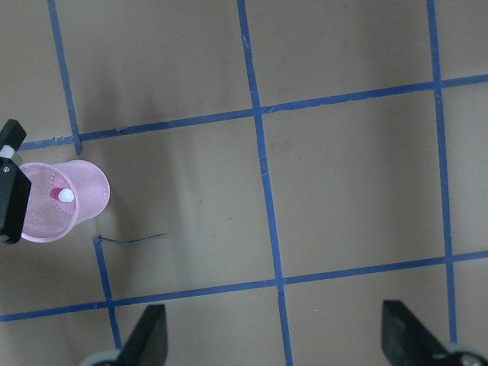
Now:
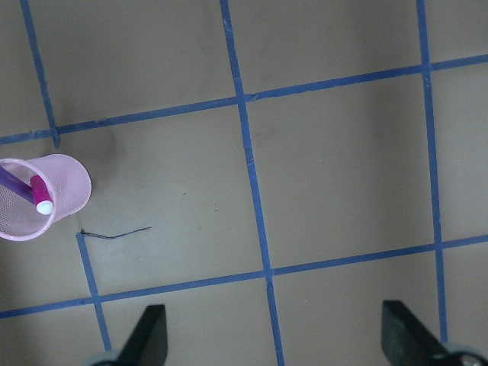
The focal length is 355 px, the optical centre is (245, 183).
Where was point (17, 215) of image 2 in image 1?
[40, 218]
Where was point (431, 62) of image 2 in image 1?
[442, 79]
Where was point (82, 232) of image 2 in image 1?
[100, 236]
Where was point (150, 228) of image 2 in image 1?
[165, 234]
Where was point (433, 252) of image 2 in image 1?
[444, 264]
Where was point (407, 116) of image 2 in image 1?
[419, 130]
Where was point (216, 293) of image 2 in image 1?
[228, 300]
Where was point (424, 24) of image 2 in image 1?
[436, 43]
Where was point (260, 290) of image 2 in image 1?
[271, 298]
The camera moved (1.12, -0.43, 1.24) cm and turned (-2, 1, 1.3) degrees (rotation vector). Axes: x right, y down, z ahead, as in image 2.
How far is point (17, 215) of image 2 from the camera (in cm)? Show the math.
Match in image 1: (40, 218)
Lens distortion: small
With the camera's turn undone = (40, 218) rotated by (2, -1, -1.3) degrees = (33, 211)
Parallax in x = 33 − 17 = 16 px
Pixels from centre = 33 − 245 = -212 px
Depth = (focal length × move right − pixels from centre × move ahead) ÷ parallax = (355 × 1.12 − (-212) × 1.24) ÷ 16 = (397.6 − (-262.88)) ÷ 16 = 660.48 ÷ 16 = 41.3 cm
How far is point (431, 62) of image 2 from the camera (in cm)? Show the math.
Match in image 1: (442, 79)
Lens distortion: small
With the camera's turn undone = (442, 79) rotated by (2, -1, -1.3) degrees = (434, 62)
Parallax in x = 434 − 431 = 3 px, too small to triangulate
Depth ≈ 44.4 cm
